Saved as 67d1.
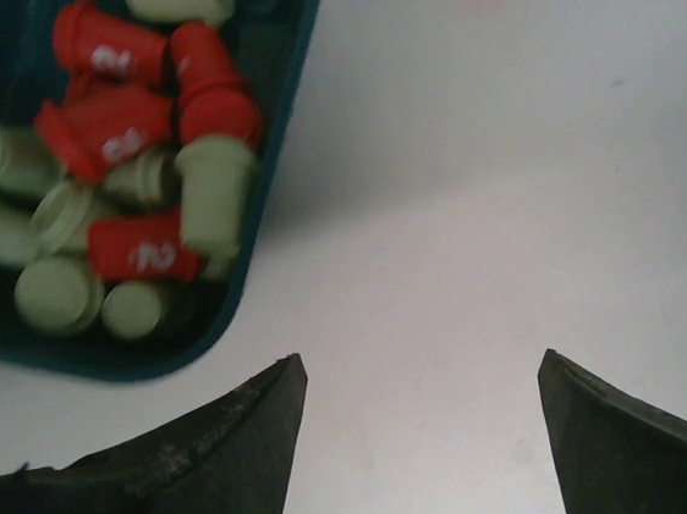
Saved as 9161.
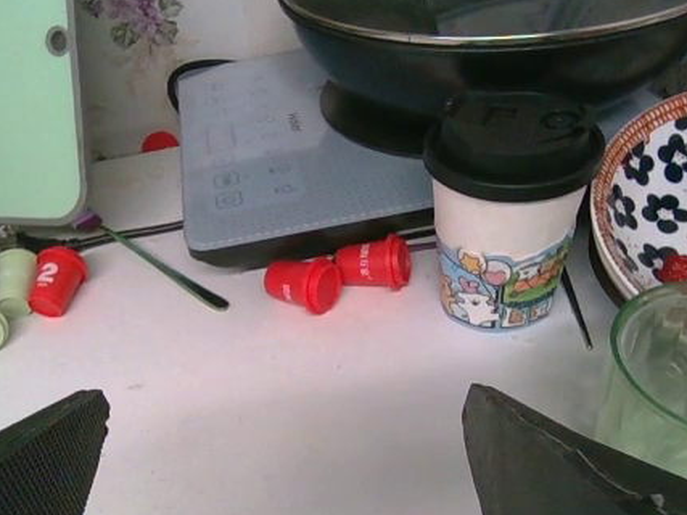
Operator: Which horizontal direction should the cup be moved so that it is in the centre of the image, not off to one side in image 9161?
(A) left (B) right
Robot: (A)
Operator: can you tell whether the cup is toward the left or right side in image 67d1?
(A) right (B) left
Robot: (B)
